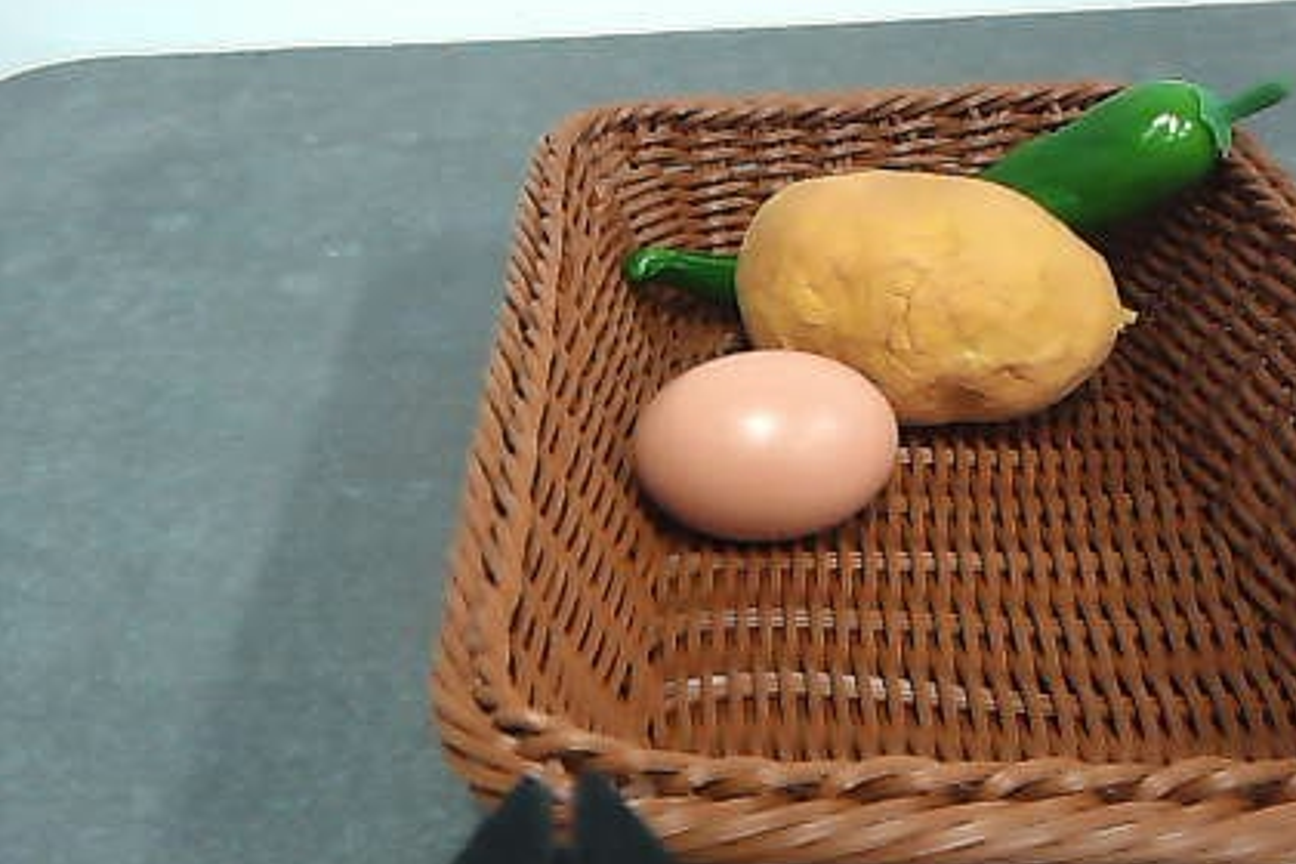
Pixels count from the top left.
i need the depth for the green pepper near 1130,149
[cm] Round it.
Estimated at 37 centimetres.
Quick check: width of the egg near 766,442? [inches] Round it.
I'd say 2 inches.
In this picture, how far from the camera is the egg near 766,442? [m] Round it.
Somewhere near 0.30 metres.
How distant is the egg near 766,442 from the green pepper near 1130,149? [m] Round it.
Approximately 0.14 metres.
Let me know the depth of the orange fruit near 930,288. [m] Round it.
That's 0.33 metres.
